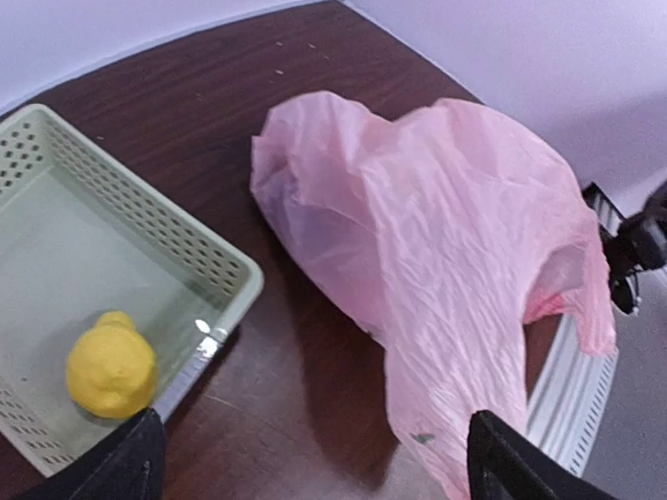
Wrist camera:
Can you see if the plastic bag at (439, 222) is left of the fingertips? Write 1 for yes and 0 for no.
0
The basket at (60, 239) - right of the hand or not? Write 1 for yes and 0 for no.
0
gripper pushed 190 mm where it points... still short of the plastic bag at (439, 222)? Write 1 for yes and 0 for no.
0
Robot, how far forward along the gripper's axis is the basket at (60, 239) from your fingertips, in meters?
Around 0.227 m forward.
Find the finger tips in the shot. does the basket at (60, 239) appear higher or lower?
In the shot, the basket at (60, 239) appears higher than the finger tips.
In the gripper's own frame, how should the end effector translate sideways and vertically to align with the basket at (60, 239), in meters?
Move the gripper 0.247 m left and 0.051 m down.
